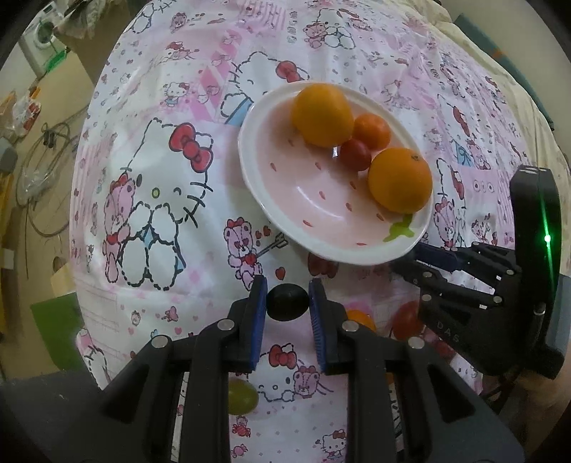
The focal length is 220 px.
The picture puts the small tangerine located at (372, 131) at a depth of 19 centimeters.
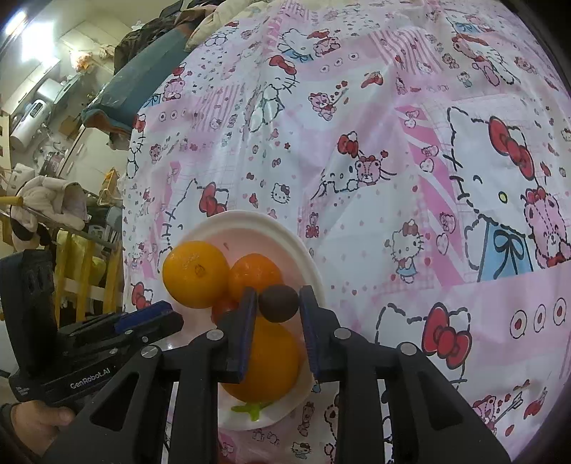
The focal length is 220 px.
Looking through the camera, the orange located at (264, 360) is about 12 centimeters away.
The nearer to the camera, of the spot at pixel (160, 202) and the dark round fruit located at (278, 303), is the dark round fruit located at (278, 303).
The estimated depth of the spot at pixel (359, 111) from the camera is 16 centimeters.
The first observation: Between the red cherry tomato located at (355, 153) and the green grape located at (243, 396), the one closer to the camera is the green grape.
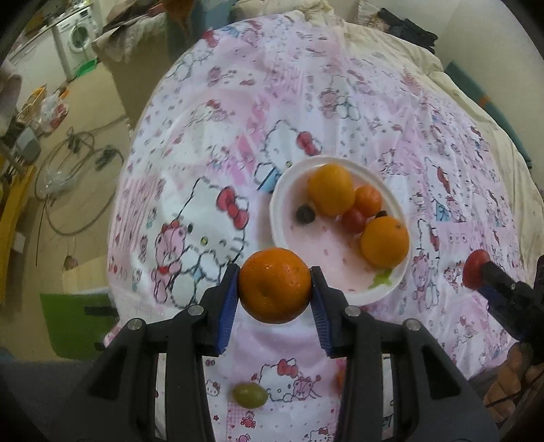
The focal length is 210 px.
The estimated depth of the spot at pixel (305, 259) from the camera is 23 centimeters.
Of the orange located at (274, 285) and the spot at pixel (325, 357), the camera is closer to the orange located at (274, 285).
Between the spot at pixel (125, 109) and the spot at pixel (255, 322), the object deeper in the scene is the spot at pixel (125, 109).
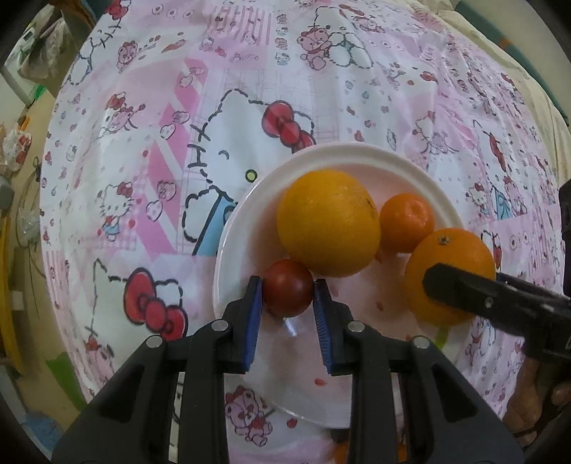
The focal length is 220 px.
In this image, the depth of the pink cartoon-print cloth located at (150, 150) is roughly 12 centimeters.
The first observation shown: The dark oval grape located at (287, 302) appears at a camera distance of 11 centimeters.
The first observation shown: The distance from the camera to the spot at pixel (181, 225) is 14 centimeters.
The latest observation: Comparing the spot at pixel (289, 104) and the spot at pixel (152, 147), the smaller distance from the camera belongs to the spot at pixel (152, 147).
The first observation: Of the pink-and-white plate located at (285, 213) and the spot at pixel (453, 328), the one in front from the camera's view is the spot at pixel (453, 328).
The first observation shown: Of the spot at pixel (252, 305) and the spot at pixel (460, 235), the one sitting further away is the spot at pixel (460, 235).
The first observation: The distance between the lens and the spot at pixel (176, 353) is 6 centimeters.
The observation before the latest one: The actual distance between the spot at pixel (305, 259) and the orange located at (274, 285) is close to 14 centimeters.
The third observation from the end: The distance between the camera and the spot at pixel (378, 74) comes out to 16 centimeters.
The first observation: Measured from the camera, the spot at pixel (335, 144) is 18 centimeters away.
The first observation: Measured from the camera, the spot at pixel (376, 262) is 16 centimeters away.
